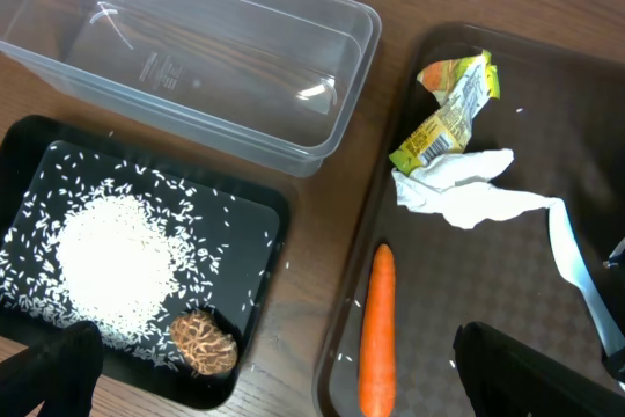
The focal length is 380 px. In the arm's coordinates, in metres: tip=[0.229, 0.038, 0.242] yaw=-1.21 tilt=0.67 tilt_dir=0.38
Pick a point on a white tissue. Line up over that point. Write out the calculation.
White tissue: pixel (447, 189)
Going straight down, the gripper lands at: (283, 304)
Error right in the image ~ 0.142 m
Error up in the image ~ 0.099 m
Image right, in the arm's axes = (cos(yaw), sin(yaw)) = (cos(-1.21), sin(-1.21)) = (0.353, -0.936)
Image up, in the arm's axes = (-sin(yaw), cos(yaw)) = (0.936, 0.353)
Move = error right * image right + error up * image up = 0.142 * (0.353, -0.936) + 0.099 * (0.936, 0.353) = (0.143, -0.098) m
New position = tip + move = (0.229, 0.038) + (0.143, -0.098) = (0.372, -0.060) m
Distance to move = sqrt(0.143**2 + (-0.098)**2) = 0.173 m
Lined up before the move (within 0.02 m)? 0.173 >= 0.02, so no
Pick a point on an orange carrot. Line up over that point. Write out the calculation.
Orange carrot: pixel (377, 382)
Going straight down, the gripper lands at: (283, 304)
Error right in the image ~ 0.077 m
Error up in the image ~ -0.060 m
Image right, in the arm's axes = (cos(yaw), sin(yaw)) = (cos(-1.21), sin(-1.21)) = (0.353, -0.936)
Image up, in the arm's axes = (-sin(yaw), cos(yaw)) = (0.936, 0.353)
Move = error right * image right + error up * image up = 0.077 * (0.353, -0.936) + (-0.060) * (0.936, 0.353) = (-0.029, -0.093) m
New position = tip + move = (0.229, 0.038) + (-0.029, -0.093) = (0.200, -0.055) m
Distance to move = sqrt((-0.029)**2 + (-0.093)**2) = 0.097 m
Lined up before the move (within 0.02 m)? 0.097 >= 0.02, so no
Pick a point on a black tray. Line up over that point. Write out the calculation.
Black tray: pixel (38, 134)
Going straight down, the gripper lands at: (283, 304)
Error right in the image ~ -0.242 m
Error up in the image ~ 0.160 m
Image right, in the arm's axes = (cos(yaw), sin(yaw)) = (cos(-1.21), sin(-1.21)) = (0.353, -0.936)
Image up, in the arm's axes = (-sin(yaw), cos(yaw)) = (0.936, 0.353)
Move = error right * image right + error up * image up = -0.242 * (0.353, -0.936) + 0.160 * (0.936, 0.353) = (0.064, 0.283) m
New position = tip + move = (0.229, 0.038) + (0.064, 0.283) = (0.293, 0.321) m
Distance to move = sqrt(0.064**2 + 0.283**2) = 0.290 m
Lined up before the move (within 0.02 m)? 0.290 >= 0.02, so no
